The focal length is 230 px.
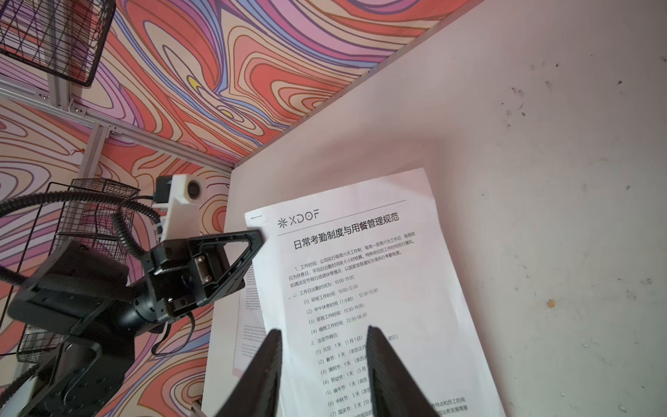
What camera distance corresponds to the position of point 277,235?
25.0 centimetres

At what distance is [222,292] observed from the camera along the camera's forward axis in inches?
10.03

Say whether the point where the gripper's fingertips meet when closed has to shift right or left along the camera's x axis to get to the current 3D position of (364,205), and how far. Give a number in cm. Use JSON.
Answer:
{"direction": "right", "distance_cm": 4.8}

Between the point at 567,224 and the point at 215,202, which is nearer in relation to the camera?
the point at 567,224

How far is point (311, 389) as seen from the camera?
227 mm

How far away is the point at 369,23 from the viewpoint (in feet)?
1.319

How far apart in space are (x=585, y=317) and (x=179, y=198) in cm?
41.6

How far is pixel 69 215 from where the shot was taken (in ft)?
1.900

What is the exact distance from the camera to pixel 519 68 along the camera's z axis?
283mm

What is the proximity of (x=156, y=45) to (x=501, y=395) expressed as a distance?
746mm

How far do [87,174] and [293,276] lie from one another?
2.376 feet

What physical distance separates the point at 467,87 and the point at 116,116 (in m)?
0.897

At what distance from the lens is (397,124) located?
394 mm

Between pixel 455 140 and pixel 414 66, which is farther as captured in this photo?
pixel 414 66

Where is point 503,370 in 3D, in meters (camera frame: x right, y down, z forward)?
(0.185, 0.154, 0.236)

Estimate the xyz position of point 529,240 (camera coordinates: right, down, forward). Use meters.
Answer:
(0.217, 0.032, 0.243)

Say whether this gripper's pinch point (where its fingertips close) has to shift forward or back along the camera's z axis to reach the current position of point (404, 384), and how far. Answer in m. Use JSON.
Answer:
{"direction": "back", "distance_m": 0.030}

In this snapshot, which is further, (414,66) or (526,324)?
(414,66)

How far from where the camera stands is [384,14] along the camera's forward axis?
388 mm

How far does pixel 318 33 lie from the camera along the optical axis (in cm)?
42.6

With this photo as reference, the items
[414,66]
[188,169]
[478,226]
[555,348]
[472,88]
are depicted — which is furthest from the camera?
[188,169]

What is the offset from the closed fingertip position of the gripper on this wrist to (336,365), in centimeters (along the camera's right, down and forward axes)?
(1.5, 9.5, 13.7)

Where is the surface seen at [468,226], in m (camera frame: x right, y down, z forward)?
(0.180, 0.021, 0.285)

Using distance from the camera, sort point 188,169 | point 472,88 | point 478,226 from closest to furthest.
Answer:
1. point 478,226
2. point 472,88
3. point 188,169

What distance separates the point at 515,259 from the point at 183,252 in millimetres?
352

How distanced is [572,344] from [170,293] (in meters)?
0.379

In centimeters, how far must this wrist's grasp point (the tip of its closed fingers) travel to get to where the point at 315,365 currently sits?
16.6
